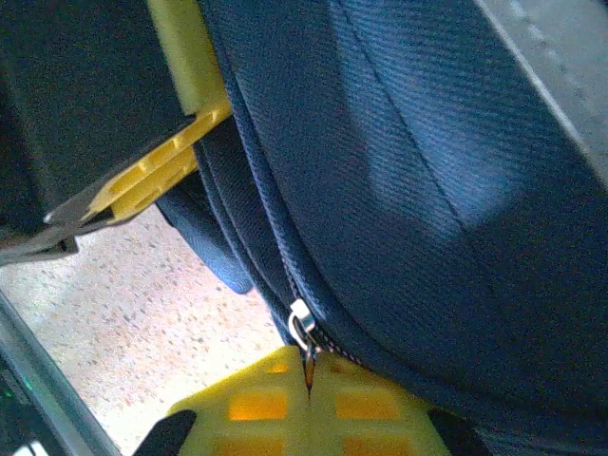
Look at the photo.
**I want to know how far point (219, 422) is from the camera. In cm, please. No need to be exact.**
about 6 centimetres

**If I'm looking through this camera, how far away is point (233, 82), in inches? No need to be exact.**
about 3 inches

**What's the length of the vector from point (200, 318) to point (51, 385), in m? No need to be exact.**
about 0.18 metres

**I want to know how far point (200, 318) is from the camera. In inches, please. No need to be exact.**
about 9 inches

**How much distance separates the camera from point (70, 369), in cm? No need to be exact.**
about 29 centimetres

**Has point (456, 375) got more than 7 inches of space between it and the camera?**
no

